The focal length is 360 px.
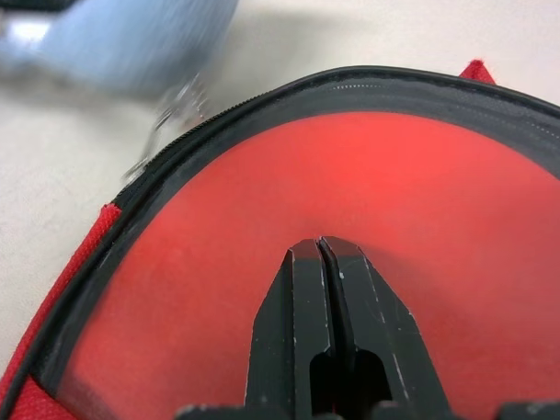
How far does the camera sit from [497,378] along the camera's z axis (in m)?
0.088

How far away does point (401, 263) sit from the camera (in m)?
0.103

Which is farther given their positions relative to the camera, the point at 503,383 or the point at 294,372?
the point at 503,383

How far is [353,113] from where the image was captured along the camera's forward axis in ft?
0.423

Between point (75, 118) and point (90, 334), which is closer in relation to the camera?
point (90, 334)

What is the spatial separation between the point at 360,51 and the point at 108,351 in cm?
16.4

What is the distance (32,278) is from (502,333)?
152mm

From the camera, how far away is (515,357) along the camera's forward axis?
0.294 feet

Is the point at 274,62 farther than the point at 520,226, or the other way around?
the point at 274,62

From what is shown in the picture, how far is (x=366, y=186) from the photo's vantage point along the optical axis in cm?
11.7

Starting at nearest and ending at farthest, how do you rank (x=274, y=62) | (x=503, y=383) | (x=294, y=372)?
(x=294, y=372)
(x=503, y=383)
(x=274, y=62)

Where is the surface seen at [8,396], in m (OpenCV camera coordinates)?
(-0.069, 0.047, 0.090)

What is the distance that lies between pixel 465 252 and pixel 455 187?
0.021 metres

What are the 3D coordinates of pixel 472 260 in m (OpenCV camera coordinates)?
(0.054, 0.014, 0.103)

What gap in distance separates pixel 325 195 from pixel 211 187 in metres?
0.037

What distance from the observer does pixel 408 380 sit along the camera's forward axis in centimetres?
5.7

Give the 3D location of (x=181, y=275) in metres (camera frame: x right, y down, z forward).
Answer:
(-0.029, 0.020, 0.108)

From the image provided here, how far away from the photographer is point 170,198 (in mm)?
119

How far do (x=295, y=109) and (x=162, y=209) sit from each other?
0.192 feet

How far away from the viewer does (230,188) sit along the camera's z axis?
0.392 feet

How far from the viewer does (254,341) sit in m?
0.063

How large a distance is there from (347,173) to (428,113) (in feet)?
0.123

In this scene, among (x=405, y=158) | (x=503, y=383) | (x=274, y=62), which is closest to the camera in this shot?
(x=503, y=383)
